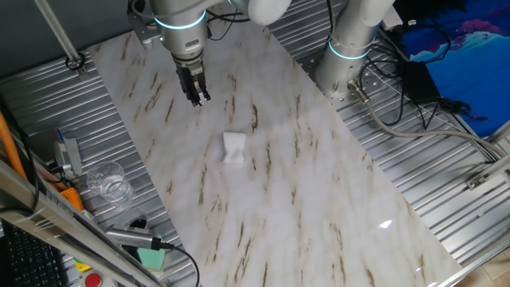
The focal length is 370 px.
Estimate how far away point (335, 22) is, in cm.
103.6
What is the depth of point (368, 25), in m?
0.970
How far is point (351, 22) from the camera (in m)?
0.975
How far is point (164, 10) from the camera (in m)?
0.648
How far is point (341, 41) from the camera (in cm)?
104.2
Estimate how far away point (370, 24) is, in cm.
96.7
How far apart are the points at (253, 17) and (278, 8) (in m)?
0.048
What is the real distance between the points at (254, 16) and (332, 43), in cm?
50.0
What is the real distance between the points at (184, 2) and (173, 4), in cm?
1.9
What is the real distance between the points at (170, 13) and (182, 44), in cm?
7.9
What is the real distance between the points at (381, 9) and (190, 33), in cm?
50.8
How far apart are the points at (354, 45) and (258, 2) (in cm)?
50.1
